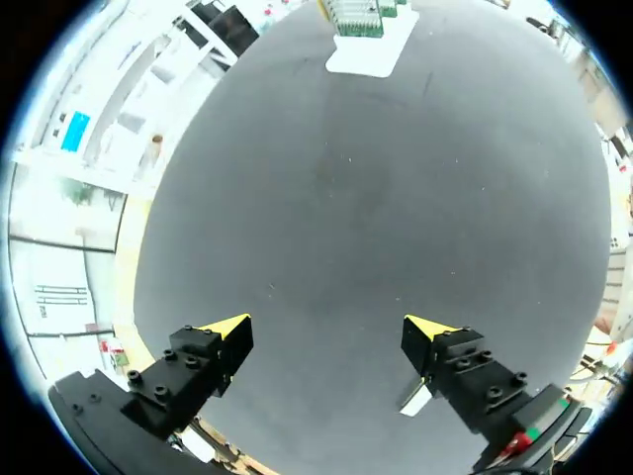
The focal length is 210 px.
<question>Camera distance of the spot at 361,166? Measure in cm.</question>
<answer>About 16.6 cm from the camera.</answer>
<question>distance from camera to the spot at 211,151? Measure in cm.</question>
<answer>I'd estimate 22.6 cm.</answer>
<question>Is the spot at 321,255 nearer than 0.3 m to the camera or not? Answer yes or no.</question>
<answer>Yes</answer>
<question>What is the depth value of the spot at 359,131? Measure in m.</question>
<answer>The camera is 0.170 m from the spot at 359,131.</answer>
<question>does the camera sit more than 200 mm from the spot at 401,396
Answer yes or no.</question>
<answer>No</answer>
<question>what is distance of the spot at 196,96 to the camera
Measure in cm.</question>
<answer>Somewhere near 118.9 cm.</answer>
